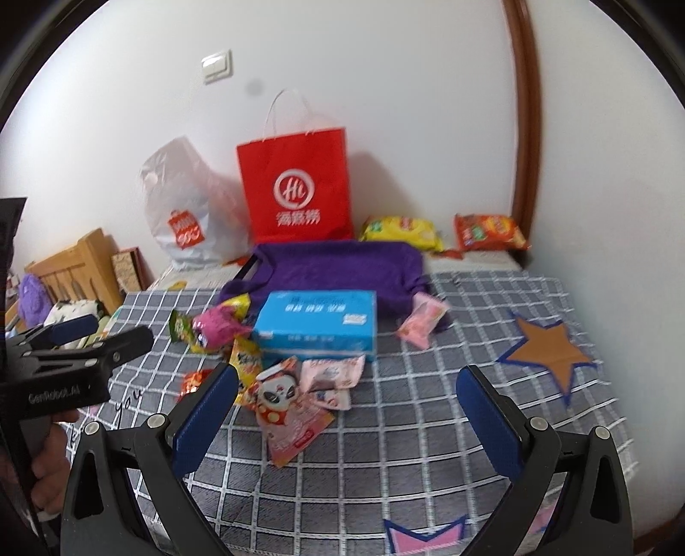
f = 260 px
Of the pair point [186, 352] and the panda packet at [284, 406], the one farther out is point [186, 352].
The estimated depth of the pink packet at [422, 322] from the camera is 354 millimeters.
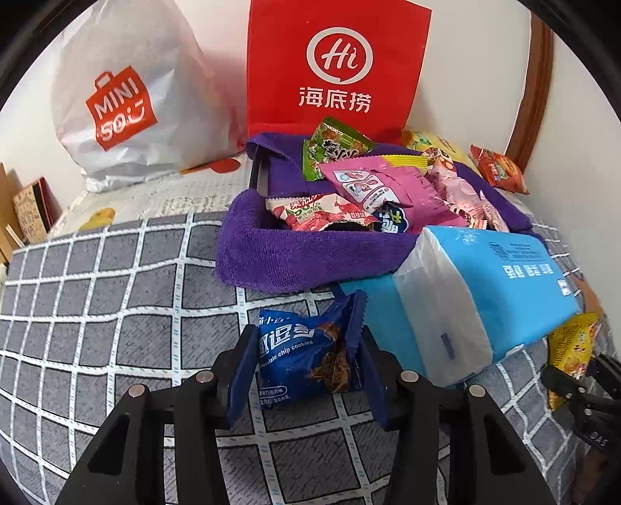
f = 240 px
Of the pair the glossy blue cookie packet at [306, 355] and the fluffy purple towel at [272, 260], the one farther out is the fluffy purple towel.
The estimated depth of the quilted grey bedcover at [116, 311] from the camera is 123 millimeters.
